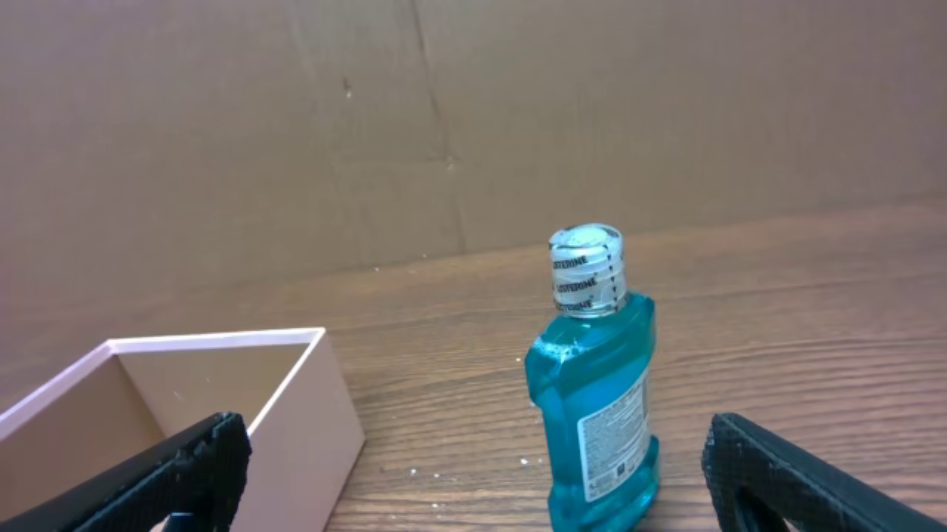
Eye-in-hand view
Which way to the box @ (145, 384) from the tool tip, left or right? left
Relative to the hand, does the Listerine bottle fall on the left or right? right
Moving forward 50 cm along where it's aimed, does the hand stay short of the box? no
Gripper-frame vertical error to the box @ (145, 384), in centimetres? 17.2 down
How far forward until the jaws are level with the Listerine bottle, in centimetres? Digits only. 9.9
